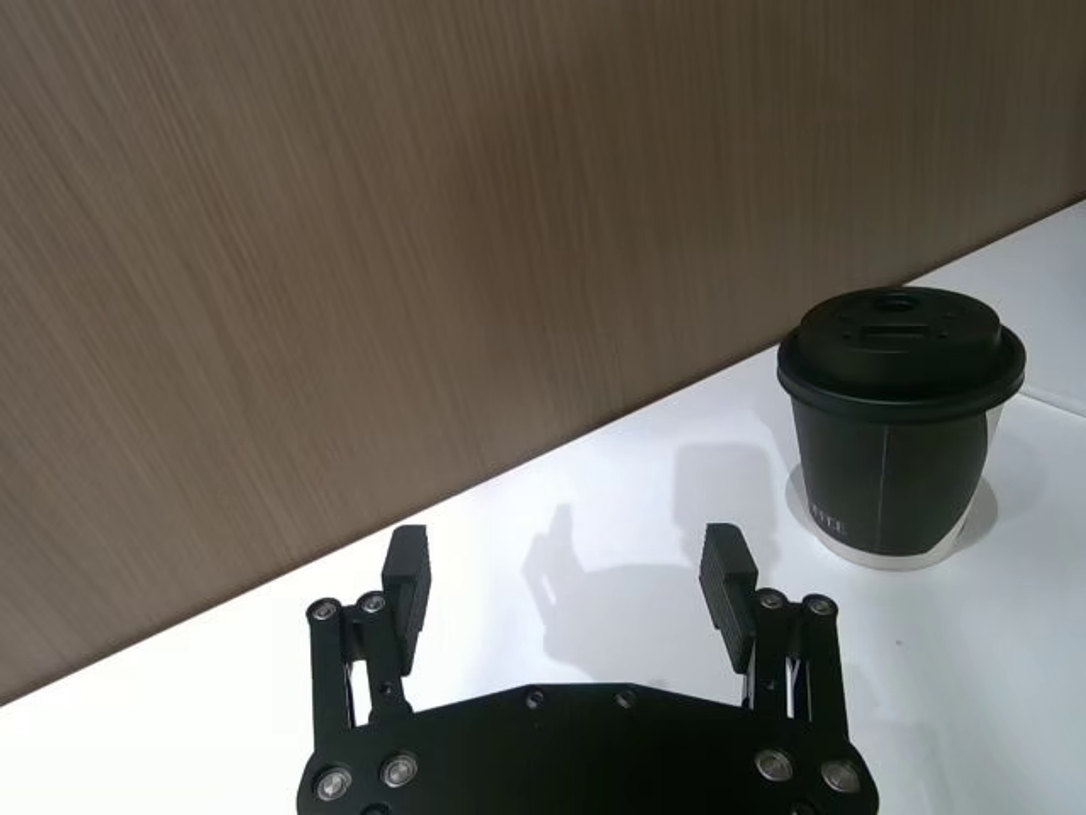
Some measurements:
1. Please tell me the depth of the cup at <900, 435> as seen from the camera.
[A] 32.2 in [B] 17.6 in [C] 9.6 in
C
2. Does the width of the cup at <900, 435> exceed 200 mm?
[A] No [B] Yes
A
